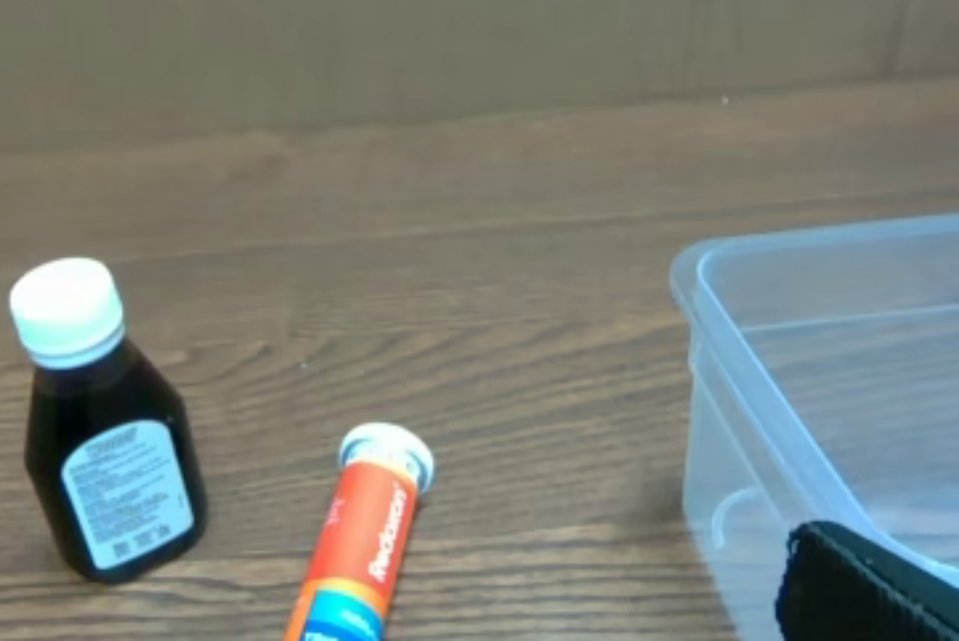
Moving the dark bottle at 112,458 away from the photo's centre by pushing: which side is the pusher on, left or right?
right

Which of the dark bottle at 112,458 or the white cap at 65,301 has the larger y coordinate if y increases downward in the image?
the dark bottle

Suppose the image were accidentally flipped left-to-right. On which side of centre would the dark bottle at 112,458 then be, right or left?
right

